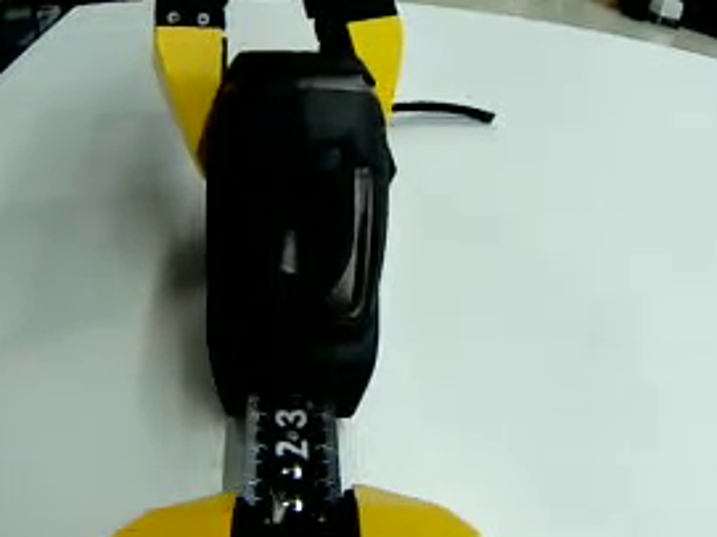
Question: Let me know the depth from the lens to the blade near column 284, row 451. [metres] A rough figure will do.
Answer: 0.13 m

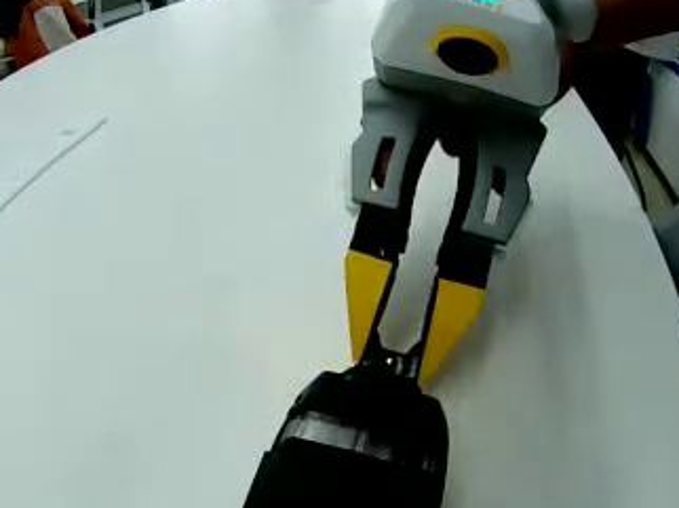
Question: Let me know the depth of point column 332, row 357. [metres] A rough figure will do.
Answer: 0.22 m

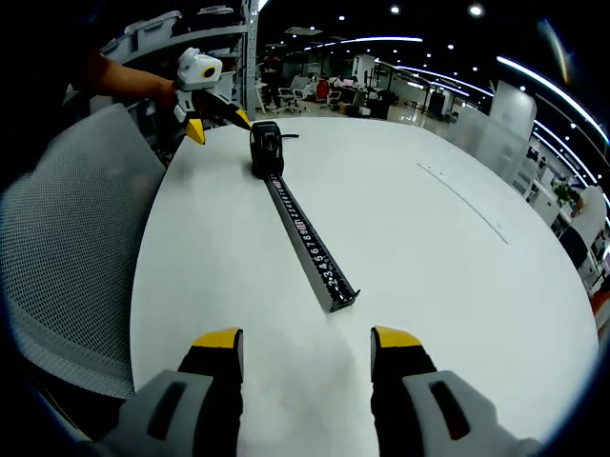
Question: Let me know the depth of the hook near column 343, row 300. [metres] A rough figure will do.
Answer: 0.16 m

